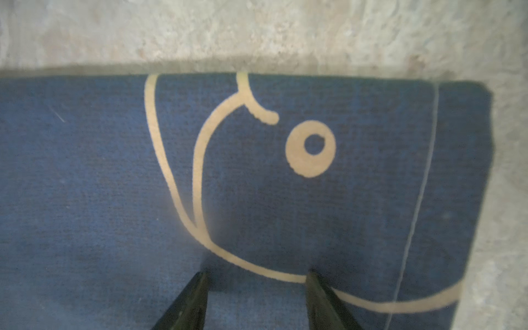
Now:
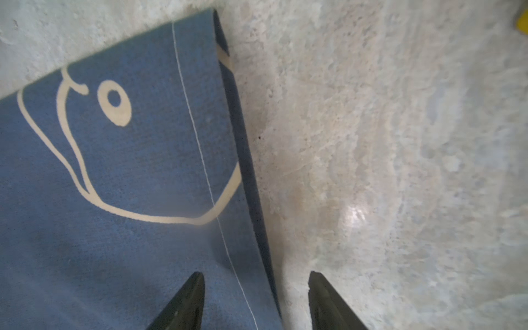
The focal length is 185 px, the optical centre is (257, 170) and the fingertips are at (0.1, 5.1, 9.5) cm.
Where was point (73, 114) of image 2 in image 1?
[224, 134]
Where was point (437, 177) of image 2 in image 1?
out of view
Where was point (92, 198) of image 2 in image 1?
[198, 234]
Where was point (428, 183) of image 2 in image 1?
out of view
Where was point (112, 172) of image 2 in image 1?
[240, 210]
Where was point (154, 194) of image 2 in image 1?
[294, 251]
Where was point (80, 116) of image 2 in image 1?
[236, 140]
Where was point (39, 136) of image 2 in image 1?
[152, 143]
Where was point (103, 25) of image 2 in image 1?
[286, 32]
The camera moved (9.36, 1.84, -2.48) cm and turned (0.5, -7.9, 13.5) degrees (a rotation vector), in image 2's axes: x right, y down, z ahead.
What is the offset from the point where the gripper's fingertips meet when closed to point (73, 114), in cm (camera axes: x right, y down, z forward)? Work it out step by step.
Match in image 1: (224, 134)
Lens distortion: small
With the camera's turn undone = (224, 134) rotated by (-0.5, 7.9, -13.5) degrees = (243, 142)
Parallax in x = 243 − 73 = 170 px
Pixels from centre = 243 − 257 = -14 px
Depth = (focal length × move right − pixels from centre × move ahead) ÷ parallax = (185 × 9.36 − (-14) × (-2.48)) ÷ 170 = (1731.6 − 34.72) ÷ 170 = 1696.88 ÷ 170 = 10.0 cm
Right of the camera = (x − centre x) × depth ÷ focal length = (73 − 257) × 10.0 ÷ 185 = -9.9 cm
Down from the camera = (y − centre y) × depth ÷ focal length = (114 − 170) × 10.0 ÷ 185 = -3.0 cm
Offset = (right, down, depth) − fingertips = (-9.9, -3.0, 10.0) − (0.1, 5.1, 9.5) = (-10.0, -8.1, 0.5) cm
Would closing now pinch that exact spot? no
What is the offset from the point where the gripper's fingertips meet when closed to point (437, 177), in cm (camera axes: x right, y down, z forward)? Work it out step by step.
Match in image 1: out of view, so can't triangulate
Estimated depth ≈ 8.4 cm
Right of the camera = (x − centre x) × depth ÷ focal length = (437 − 257) × 8.4 ÷ 185 = 8.2 cm
Down from the camera = (y − centre y) × depth ÷ focal length = (177 − 170) × 8.4 ÷ 185 = 0.3 cm
Offset = (right, down, depth) − fingertips = (8.2, 0.3, 8.4) − (0.1, 5.1, 9.5) = (8.1, -4.8, -1.1) cm
Would closing now pinch that exact spot? no
